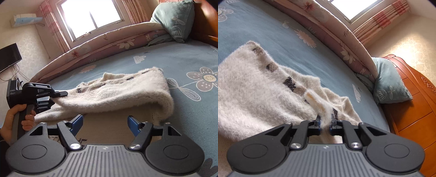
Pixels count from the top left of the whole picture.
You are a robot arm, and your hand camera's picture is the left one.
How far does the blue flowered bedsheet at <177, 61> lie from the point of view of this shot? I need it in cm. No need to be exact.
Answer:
32 cm
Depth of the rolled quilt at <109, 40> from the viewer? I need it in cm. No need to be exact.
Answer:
78 cm
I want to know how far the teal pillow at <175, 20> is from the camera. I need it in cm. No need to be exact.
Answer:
43 cm
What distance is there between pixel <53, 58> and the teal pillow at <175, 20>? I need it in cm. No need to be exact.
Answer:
283 cm
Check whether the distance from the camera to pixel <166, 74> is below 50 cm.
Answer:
yes
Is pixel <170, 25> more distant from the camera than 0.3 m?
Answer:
yes
